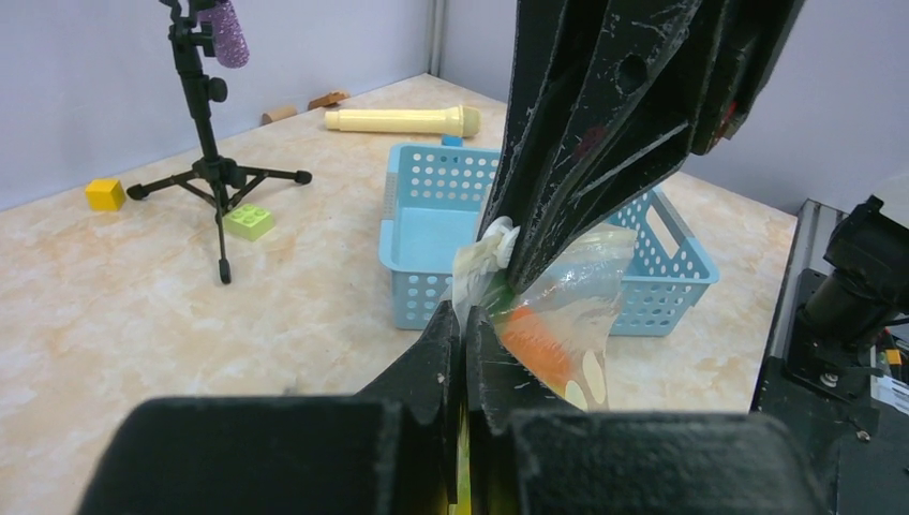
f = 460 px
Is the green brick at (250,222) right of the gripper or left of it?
Left
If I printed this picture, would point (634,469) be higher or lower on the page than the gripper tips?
Lower
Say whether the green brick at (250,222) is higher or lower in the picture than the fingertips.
Higher
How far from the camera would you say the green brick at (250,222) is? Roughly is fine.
0.48 metres
